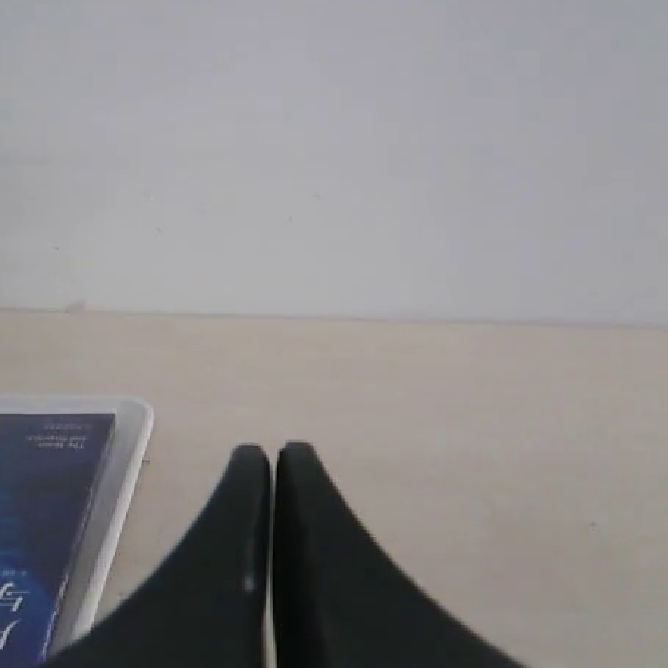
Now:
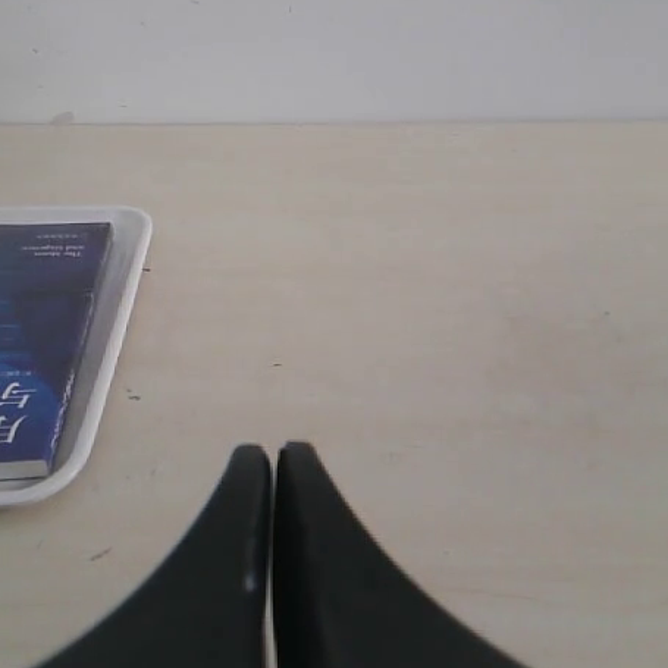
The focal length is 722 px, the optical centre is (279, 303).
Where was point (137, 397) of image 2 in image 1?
hidden
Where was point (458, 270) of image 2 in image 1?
[447, 472]
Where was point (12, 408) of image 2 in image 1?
[5, 611]
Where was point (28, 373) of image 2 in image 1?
[24, 573]
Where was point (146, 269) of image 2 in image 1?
[145, 461]
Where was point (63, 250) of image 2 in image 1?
[67, 441]
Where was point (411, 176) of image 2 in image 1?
[400, 374]
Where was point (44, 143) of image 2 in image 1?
[55, 330]
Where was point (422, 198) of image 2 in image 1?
[410, 396]
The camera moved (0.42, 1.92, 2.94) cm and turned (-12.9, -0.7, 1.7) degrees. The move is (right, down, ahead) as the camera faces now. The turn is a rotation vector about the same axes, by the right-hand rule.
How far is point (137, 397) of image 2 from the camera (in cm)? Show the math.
Same point in image 1: hidden, so can't triangulate
Depth ≈ 37.4 cm
